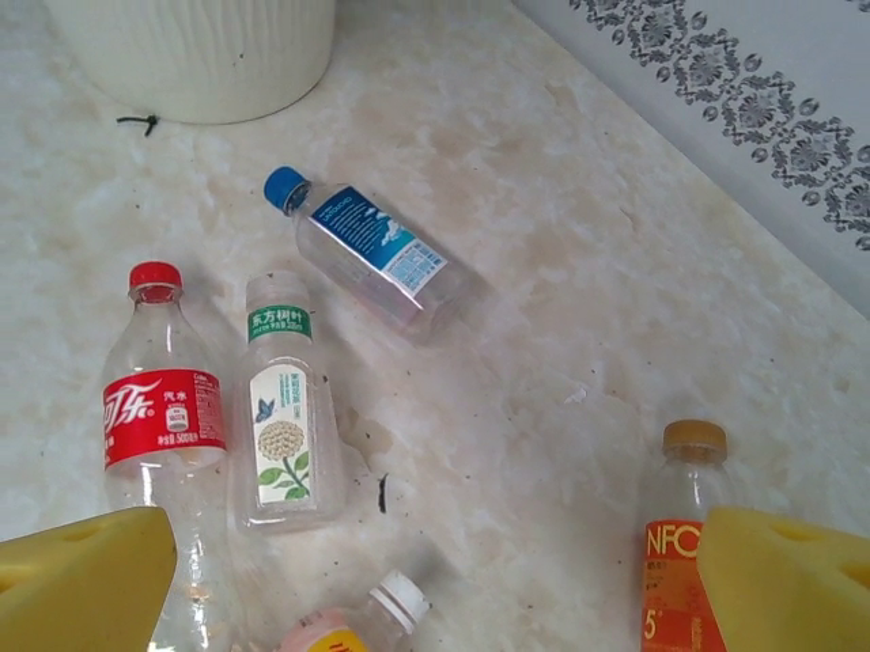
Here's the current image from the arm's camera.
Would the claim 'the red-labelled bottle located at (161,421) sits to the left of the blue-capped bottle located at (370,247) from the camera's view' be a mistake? no
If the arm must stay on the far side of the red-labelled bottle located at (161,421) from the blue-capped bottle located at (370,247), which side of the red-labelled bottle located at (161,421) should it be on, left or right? left
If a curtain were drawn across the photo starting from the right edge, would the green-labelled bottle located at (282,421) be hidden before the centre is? no
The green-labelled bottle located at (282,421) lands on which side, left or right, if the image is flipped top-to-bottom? left
